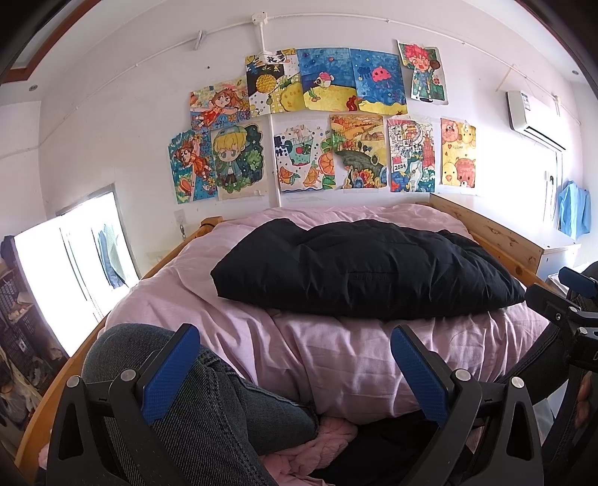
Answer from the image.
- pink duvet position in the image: (336, 359)
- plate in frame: False.
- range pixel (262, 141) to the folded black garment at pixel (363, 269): 89.3 cm.
